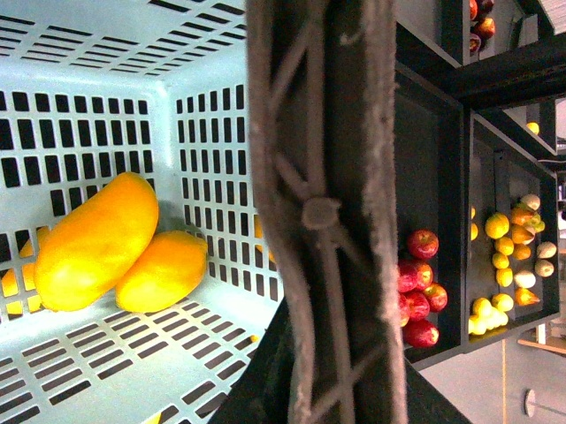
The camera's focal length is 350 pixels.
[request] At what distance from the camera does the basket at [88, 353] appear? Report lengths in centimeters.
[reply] Roughly 25 cm.
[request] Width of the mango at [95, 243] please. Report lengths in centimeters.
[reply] 6 cm or so.
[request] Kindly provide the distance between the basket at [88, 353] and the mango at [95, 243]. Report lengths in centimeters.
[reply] Best guess: 8 cm.
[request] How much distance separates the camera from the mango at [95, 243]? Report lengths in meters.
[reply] Close to 0.24 m.
